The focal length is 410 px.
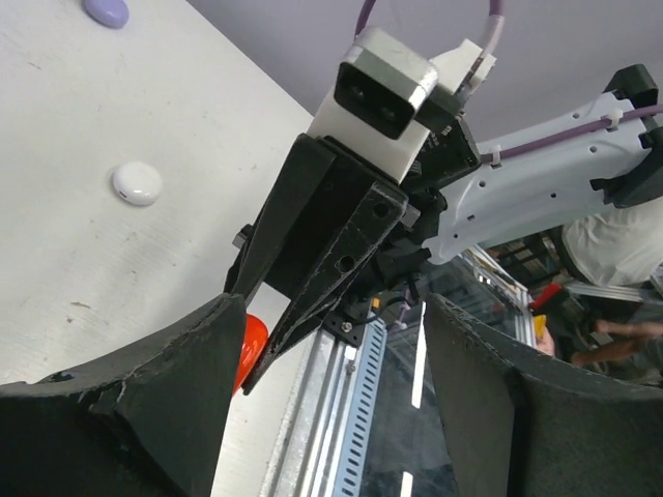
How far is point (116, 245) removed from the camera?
1.309 feet

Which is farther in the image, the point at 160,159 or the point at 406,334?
the point at 406,334

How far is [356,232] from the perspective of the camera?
20.8cm

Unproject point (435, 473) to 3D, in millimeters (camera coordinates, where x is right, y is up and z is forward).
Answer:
(143, -306, 557)

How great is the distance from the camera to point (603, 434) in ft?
0.162

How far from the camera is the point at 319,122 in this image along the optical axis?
0.219m

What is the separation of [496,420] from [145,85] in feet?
1.815

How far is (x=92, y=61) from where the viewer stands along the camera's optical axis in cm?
46.6

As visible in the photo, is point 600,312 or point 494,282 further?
point 600,312

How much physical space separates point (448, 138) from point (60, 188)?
1.174 ft

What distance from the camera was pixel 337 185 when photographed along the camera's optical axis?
218mm

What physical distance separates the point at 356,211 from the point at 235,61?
540 millimetres

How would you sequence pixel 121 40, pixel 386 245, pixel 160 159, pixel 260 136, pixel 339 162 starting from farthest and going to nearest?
pixel 260 136 > pixel 121 40 > pixel 160 159 > pixel 386 245 > pixel 339 162

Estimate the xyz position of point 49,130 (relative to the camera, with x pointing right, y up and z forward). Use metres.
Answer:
(-0.283, 0.122, 0.402)

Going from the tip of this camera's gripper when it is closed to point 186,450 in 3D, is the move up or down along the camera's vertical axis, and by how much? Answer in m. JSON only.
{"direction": "down", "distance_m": 0.029}

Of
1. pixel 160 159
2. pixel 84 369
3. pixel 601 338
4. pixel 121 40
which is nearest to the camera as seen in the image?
pixel 84 369

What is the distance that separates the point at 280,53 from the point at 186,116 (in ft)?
0.817

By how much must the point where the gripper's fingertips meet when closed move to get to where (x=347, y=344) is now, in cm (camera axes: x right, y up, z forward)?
(2.1, -10.6, 39.9)

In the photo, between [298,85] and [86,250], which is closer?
[86,250]

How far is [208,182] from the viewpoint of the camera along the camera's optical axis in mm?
505

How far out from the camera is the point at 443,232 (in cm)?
45.4

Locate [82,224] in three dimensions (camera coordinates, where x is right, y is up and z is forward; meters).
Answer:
(-0.239, 0.027, 0.386)

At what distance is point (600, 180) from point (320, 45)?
0.480m

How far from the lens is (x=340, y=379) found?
51.5 centimetres

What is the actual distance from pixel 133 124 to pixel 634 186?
52.1 centimetres

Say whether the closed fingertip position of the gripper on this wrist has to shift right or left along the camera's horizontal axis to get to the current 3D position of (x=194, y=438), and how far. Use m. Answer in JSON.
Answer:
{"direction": "left", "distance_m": 0.034}

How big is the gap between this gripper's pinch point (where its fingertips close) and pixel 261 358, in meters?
0.064
